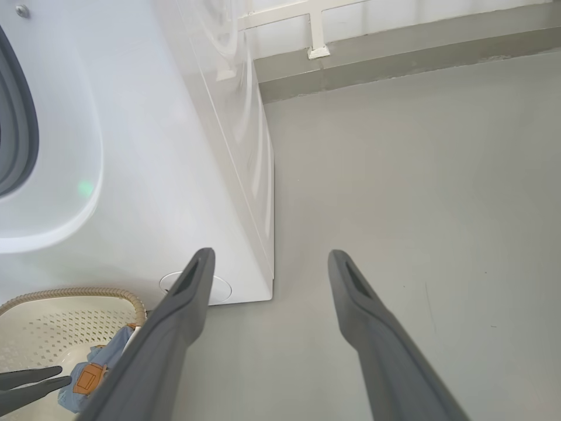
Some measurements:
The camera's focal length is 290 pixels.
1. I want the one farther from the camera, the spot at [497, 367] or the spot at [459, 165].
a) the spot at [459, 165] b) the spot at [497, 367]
a
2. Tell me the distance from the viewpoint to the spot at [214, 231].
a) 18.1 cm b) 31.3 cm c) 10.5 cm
b
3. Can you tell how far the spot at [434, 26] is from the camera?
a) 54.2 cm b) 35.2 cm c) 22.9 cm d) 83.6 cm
d
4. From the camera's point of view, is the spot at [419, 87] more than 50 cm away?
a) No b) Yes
b
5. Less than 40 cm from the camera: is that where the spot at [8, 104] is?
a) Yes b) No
a
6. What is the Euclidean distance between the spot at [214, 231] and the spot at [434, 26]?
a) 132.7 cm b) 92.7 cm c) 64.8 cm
b
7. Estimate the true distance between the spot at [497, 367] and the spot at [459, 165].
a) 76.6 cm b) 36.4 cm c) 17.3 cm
b
